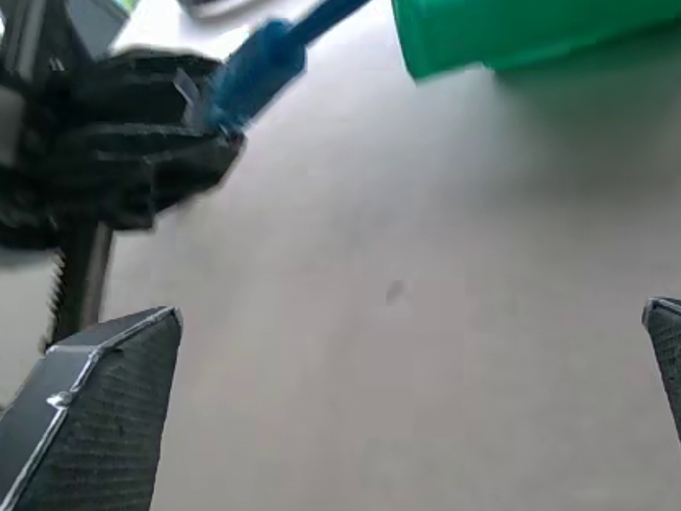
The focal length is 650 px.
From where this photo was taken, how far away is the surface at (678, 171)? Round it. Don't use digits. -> eighteen centimetres
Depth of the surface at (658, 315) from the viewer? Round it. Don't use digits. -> ten centimetres
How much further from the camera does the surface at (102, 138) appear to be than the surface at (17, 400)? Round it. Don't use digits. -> ten centimetres
